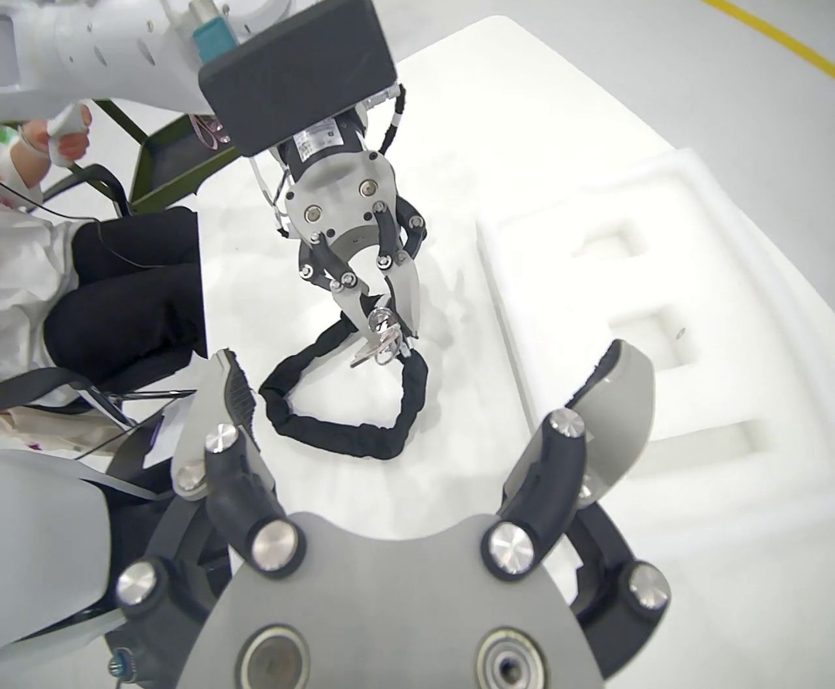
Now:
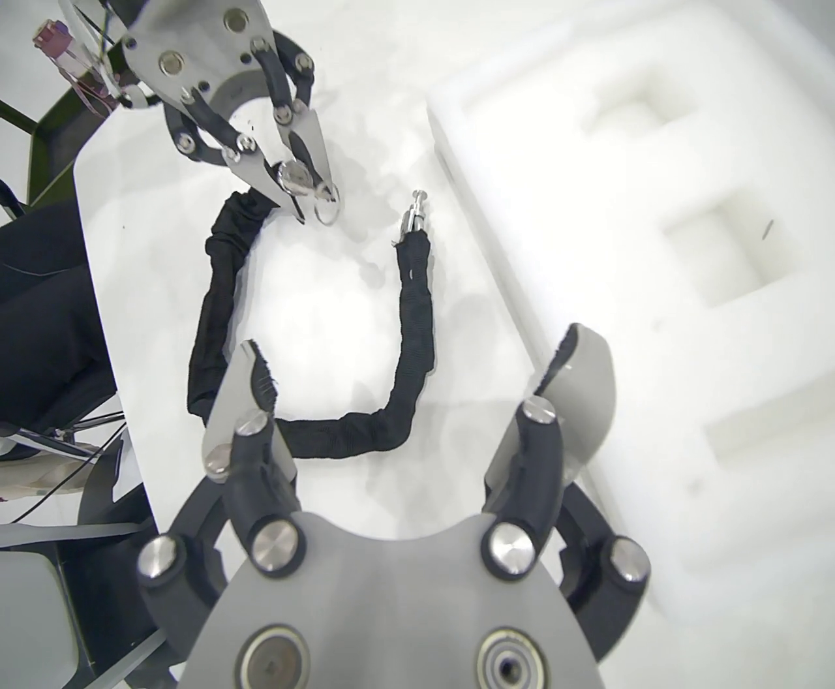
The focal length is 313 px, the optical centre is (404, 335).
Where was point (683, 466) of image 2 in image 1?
hidden
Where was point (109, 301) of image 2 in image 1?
[213, 301]
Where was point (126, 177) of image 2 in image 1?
[243, 211]
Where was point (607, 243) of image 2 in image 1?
[575, 327]
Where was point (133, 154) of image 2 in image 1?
[252, 196]
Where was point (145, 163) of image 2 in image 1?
[261, 205]
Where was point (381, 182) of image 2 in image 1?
[436, 257]
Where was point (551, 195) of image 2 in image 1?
[545, 291]
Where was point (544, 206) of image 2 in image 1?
[540, 297]
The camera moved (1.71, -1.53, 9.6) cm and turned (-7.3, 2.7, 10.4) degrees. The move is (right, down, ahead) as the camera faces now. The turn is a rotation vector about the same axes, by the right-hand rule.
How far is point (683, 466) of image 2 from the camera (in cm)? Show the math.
In image 1: hidden, so can't triangulate
Depth by eye: about 13.1 cm
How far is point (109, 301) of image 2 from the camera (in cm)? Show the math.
In image 1: (213, 301)
Lens distortion: too large to triangulate
Depth by eye: about 32.4 cm
